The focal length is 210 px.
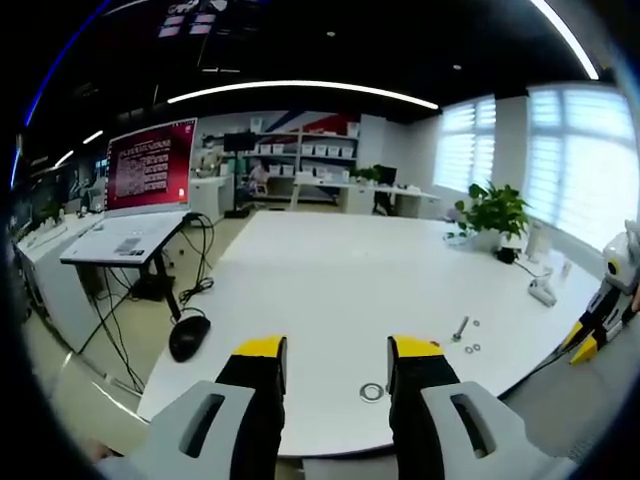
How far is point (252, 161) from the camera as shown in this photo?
209.80 inches

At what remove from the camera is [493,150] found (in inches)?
93.31

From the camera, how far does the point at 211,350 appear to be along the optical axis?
293mm

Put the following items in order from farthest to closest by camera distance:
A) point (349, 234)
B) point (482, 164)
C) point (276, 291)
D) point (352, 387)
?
point (482, 164) > point (349, 234) > point (276, 291) > point (352, 387)

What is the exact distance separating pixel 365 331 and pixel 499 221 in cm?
88.4

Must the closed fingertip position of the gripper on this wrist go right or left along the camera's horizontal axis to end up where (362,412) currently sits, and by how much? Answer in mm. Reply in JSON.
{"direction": "right", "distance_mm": 43}

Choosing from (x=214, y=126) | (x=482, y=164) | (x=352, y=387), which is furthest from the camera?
(x=214, y=126)

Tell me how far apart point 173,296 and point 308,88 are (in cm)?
603.8

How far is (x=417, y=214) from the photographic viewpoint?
11.577ft

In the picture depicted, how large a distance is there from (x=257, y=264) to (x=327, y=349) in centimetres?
36.8

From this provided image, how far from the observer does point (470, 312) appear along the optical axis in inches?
17.34

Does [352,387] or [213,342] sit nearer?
[352,387]

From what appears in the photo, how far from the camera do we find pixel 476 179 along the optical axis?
111.90 inches

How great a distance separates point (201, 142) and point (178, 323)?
6.518m

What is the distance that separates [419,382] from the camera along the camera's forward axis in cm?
6.3

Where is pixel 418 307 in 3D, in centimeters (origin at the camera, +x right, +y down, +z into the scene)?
(20.7, 15.7, 46.8)

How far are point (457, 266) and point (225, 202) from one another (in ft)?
13.936

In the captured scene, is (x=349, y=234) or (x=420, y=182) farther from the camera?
(x=420, y=182)

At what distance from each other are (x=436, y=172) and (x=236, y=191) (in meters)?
4.294

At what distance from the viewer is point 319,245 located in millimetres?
797

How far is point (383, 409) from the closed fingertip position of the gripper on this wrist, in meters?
0.227

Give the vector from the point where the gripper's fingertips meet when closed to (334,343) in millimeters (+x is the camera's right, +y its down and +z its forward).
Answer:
(5, 133, 230)

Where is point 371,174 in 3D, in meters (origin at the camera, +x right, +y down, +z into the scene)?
(0.687, -1.230, 3.618)

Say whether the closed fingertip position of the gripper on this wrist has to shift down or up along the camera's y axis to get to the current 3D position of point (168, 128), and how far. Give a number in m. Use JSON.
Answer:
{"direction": "up", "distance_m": 0.368}

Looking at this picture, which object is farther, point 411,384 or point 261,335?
point 261,335

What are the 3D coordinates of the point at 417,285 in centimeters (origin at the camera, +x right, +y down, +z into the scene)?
(24.3, 12.3, 56.6)

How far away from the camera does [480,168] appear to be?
2.723 metres
